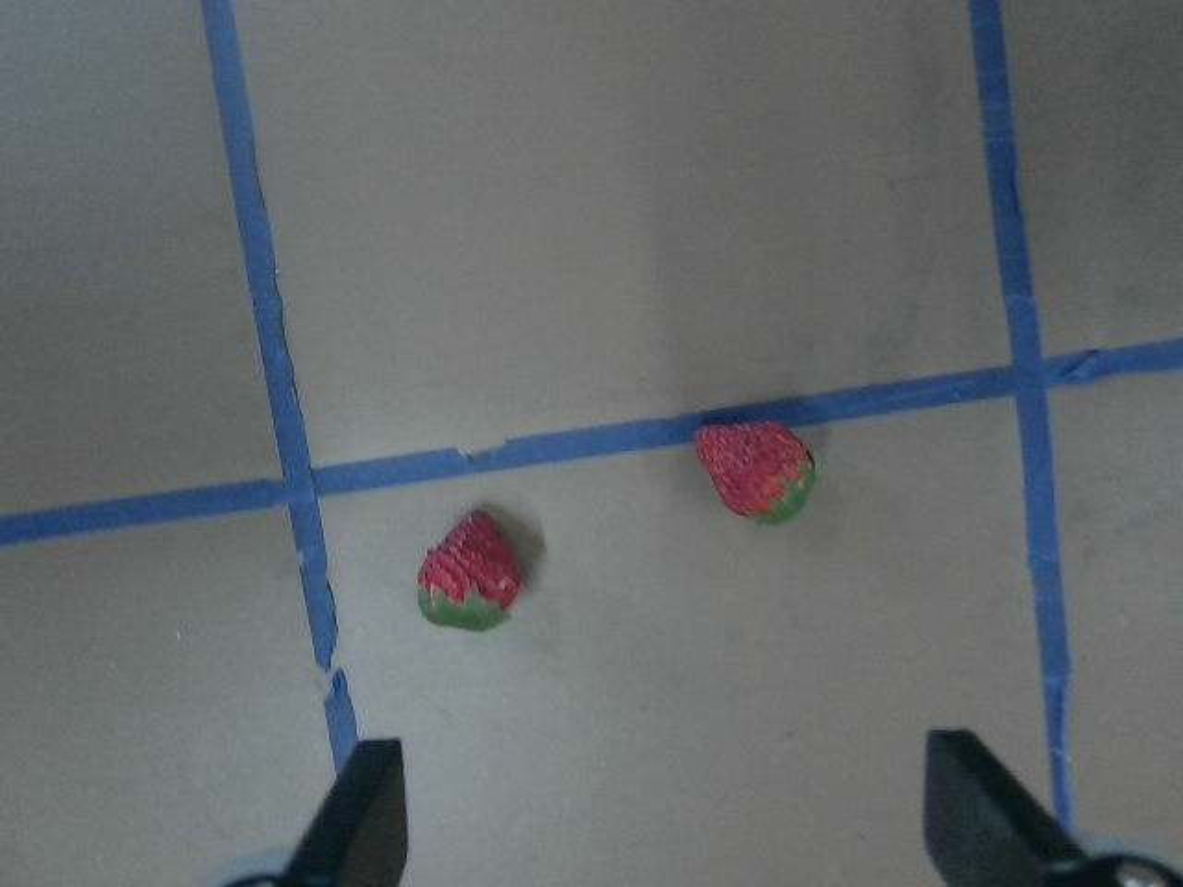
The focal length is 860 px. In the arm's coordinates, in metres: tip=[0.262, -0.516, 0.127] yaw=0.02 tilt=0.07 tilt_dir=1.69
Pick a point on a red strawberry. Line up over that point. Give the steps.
Red strawberry: at (762, 470)
Going straight down, the gripper lands at: (637, 604)
Offset right in the image ≈ 0.038 m
Offset up in the image ≈ 0.047 m
Image right, in the arm's axes = (cos(yaw), sin(yaw)) = (cos(0.02), sin(0.02)) = (1.000, 0.020)
Image up, in the arm's axes = (-sin(yaw), cos(yaw)) = (-0.020, 1.000)
Move = offset right × image right + offset up × image up = 0.038 × (1.000, 0.020) + 0.047 × (-0.020, 1.000) = (0.037, 0.048) m
Target = tip + move = (0.262, -0.516) + (0.037, 0.048) = (0.299, -0.468) m
Length of the move = √(0.037² + 0.048²) = 0.061 m
Lined up already (within 0.02 m)? 0.061 ≥ 0.02, so no
